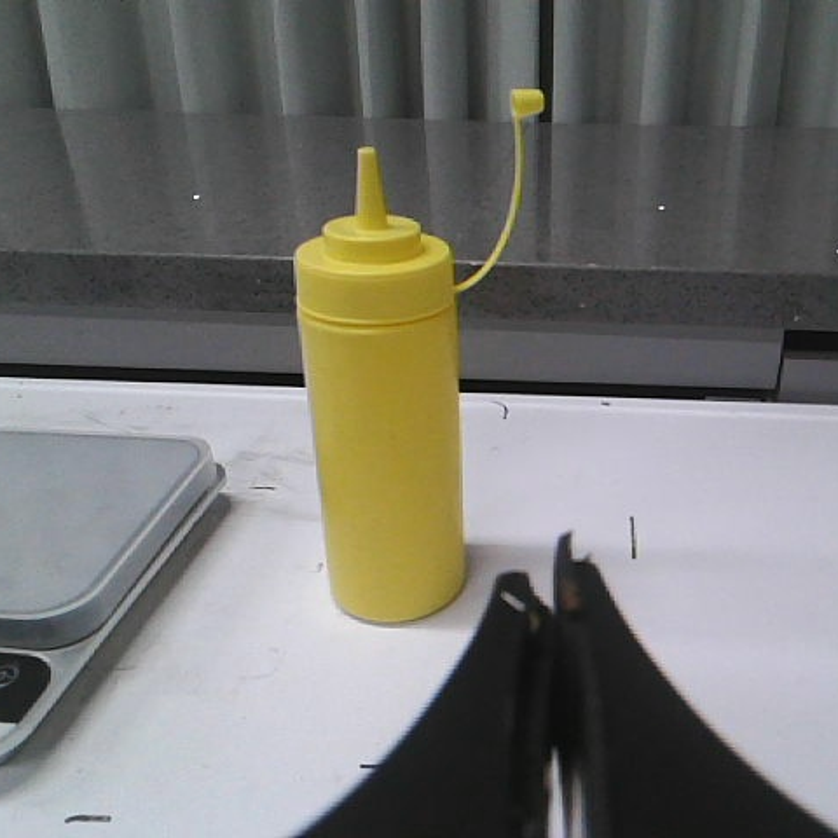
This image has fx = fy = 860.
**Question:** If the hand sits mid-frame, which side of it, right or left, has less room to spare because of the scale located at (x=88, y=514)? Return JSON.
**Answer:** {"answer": "left"}

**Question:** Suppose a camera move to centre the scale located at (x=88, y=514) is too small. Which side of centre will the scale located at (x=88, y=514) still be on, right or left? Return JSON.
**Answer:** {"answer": "left"}

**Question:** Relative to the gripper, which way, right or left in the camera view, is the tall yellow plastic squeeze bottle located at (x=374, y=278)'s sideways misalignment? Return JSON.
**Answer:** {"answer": "left"}

